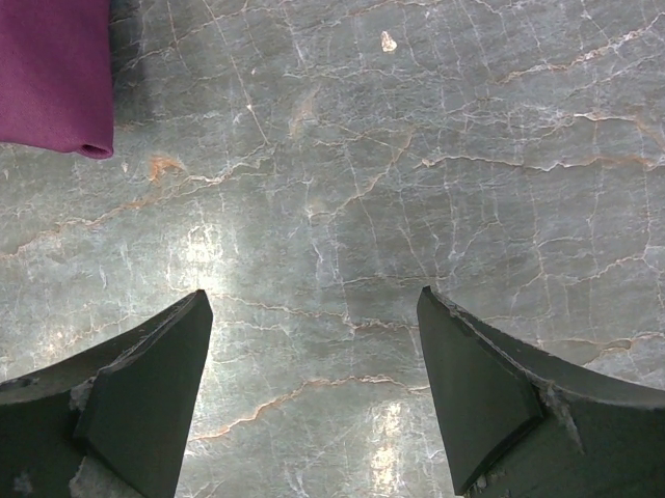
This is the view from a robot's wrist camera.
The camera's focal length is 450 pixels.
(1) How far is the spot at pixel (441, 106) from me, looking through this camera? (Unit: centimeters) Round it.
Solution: 20 cm
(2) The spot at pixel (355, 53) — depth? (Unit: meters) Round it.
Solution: 0.21 m
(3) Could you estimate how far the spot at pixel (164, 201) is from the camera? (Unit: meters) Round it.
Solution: 0.23 m
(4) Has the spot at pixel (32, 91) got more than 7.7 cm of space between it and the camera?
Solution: yes
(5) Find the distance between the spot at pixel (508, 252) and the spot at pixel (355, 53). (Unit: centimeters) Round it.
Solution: 11 cm
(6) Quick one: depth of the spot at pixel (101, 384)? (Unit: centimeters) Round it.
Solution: 7 cm
